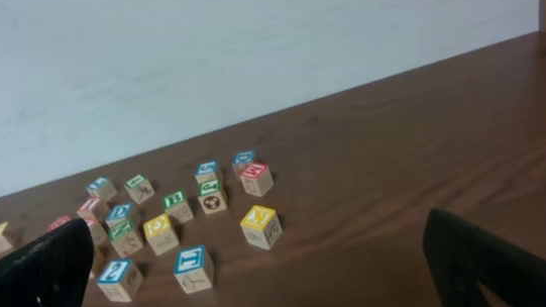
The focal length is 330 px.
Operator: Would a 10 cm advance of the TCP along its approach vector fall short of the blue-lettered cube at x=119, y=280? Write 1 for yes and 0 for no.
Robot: 1
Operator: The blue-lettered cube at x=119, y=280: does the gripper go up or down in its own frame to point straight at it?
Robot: down
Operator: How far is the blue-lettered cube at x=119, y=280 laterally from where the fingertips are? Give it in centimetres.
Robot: left: 13 cm
